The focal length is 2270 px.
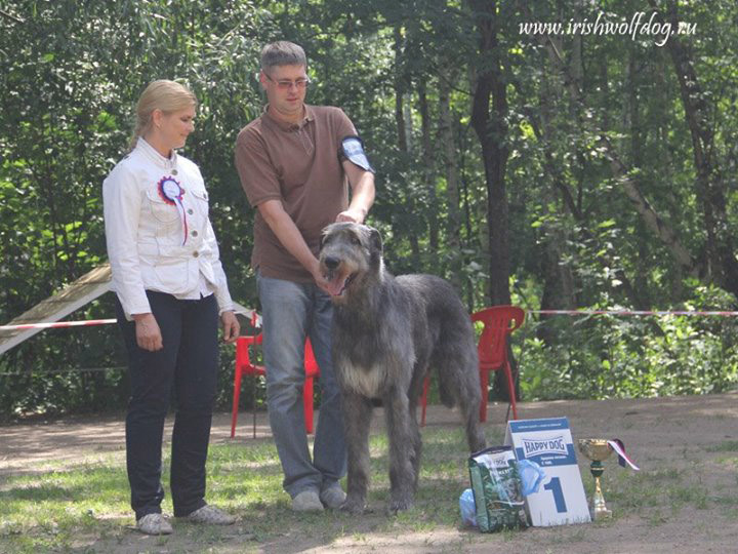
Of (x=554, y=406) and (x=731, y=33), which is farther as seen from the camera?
(x=731, y=33)

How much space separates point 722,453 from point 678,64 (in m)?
16.8

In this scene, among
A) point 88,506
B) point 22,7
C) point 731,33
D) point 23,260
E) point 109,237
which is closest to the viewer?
point 109,237

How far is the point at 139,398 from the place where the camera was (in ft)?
31.6

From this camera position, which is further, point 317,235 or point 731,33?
point 731,33

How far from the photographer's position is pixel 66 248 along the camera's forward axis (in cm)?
2743

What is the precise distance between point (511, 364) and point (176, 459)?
1883 cm

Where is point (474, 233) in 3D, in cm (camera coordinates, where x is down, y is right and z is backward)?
(-84, 202, -4374)

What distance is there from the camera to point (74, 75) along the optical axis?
25.6m

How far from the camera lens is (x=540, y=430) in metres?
9.90

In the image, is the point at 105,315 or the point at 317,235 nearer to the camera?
the point at 317,235

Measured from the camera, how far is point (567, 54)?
35.4 metres

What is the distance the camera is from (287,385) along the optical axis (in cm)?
1079

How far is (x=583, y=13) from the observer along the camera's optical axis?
28616mm

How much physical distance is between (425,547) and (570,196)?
89.4 feet

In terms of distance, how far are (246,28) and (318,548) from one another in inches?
613

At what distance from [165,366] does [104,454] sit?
25.8 feet

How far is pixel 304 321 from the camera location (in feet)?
35.6

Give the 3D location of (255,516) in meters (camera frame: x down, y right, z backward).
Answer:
(1.11, -0.53, -10.57)

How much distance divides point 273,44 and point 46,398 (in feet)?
54.7

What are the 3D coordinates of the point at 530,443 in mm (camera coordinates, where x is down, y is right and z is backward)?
(717, 695, -9784)

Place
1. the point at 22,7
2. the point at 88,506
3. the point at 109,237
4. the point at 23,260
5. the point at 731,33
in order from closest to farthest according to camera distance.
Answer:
1. the point at 109,237
2. the point at 88,506
3. the point at 22,7
4. the point at 23,260
5. the point at 731,33

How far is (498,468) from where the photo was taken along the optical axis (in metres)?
9.44
